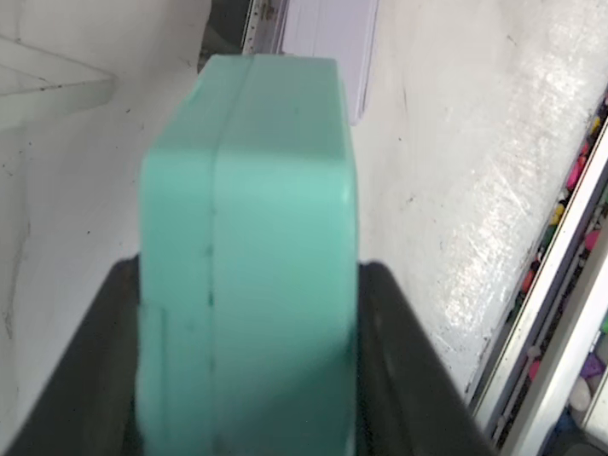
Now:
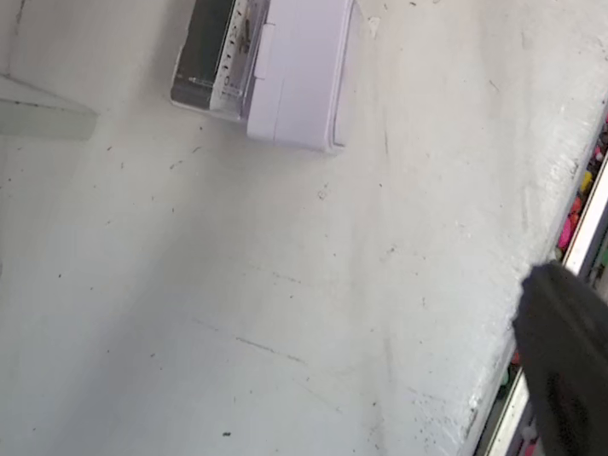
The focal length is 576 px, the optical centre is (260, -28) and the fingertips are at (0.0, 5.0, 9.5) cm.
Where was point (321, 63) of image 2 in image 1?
[351, 36]
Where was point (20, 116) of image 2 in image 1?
[45, 100]
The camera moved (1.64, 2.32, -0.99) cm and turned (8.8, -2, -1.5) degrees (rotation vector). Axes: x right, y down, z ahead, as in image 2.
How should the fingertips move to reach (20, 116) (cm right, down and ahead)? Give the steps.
Match in image 1: (45, 100)
Lens distortion: small
Without the rotation = (45, 100) rotated by (-8.8, 2, 1.5) degrees = (54, 189)
Shift in y = 189 - 116 = 73 px
Pixels from centre = 189 - (-28) = 217 px
Depth = (focal length × move down - pixels from centre × move ahead) / shift = (576 × 2.32 - 217 × (-0.99)) / 73 = (1336.32 - (-214.83)) / 73 = 1551.15 / 73 = 21.2 cm
Right of the camera ≈ -8.8 cm
Down from the camera ≈ 5.0 cm
From the fingertips = (right, down, depth) - fingertips = (-8.8, 5.0, 21.2) - (0.0, 5.0, 9.5) = (-8.8, 0.0, 11.7) cm
Between the fingers? no
